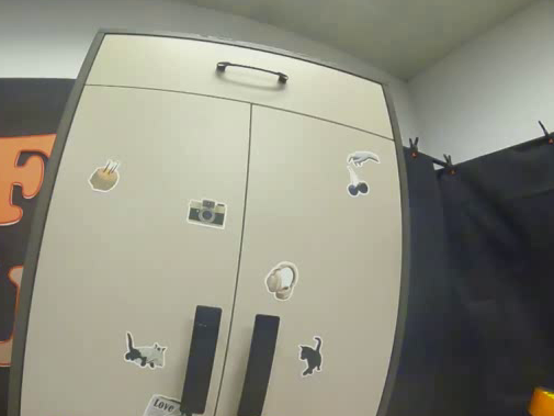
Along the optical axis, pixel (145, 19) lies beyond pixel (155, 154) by 41.0 inches.
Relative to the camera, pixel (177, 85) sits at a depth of 20.4 inches.
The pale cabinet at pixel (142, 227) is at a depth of 16.1 inches.
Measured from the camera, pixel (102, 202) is 15.9 inches away.
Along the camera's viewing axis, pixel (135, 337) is 14.0 inches out.
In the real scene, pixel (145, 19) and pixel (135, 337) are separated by 70.1 inches, point to point.
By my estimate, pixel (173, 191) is 17.3 inches from the camera.
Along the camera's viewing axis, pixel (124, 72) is 19.7 inches out.
